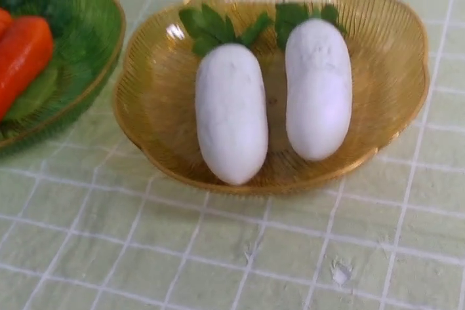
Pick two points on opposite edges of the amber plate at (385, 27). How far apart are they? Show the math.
Physical span ≈ 24.1 cm
Edges: (115, 91), (427, 91)
Apparent span = 427 - 115 = 312 px
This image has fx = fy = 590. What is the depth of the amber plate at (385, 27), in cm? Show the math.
Distance from the camera = focal length · physical span / apparent span = 590 · 24.1 / 312 = 45.6 cm
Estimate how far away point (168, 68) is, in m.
0.51
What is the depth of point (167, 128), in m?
0.49
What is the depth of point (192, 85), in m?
0.52
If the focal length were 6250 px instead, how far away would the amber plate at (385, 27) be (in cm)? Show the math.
Distance from the camera = focal length · physical span / apparent span = 6250 · 24.1 / 312 = 482.8 cm
